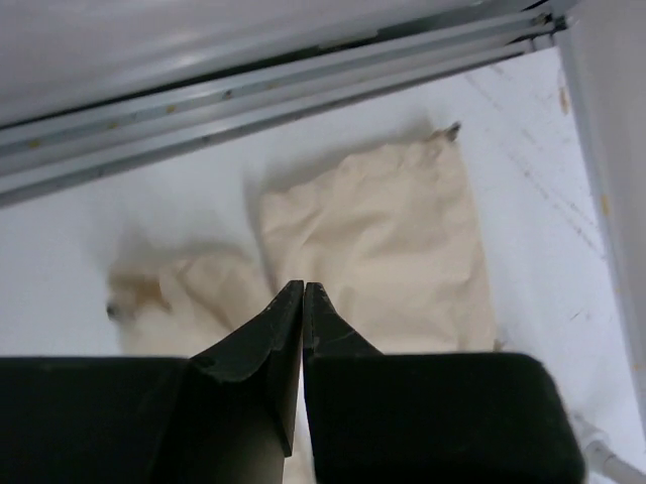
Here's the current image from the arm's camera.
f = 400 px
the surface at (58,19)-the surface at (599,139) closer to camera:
surface at (58,19)
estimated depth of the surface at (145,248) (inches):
11.5
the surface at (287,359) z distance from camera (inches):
3.8
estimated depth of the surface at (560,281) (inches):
16.5
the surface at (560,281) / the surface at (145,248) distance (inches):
16.4
